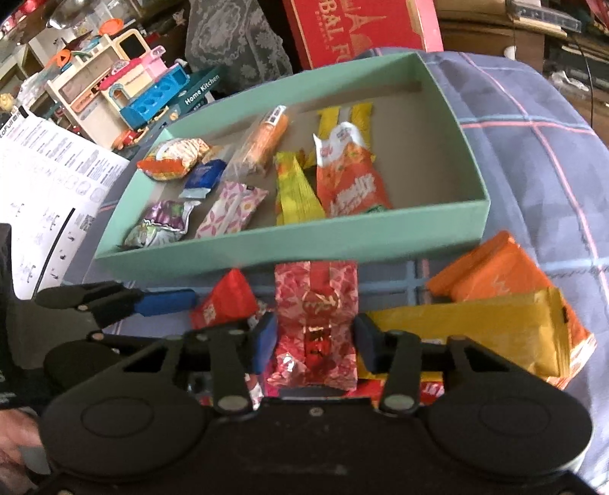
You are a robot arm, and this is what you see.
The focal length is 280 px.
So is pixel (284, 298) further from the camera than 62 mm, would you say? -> Yes
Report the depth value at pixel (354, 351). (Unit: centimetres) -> Maybe 13.1 cm.
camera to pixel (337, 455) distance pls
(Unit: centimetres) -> Roughly 4.1 cm.
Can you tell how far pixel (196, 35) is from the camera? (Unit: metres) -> 0.869 m, roughly.
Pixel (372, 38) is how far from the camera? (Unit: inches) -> Around 19.0 in.
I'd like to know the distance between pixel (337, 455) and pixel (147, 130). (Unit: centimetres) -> It comes to 96.0 cm.
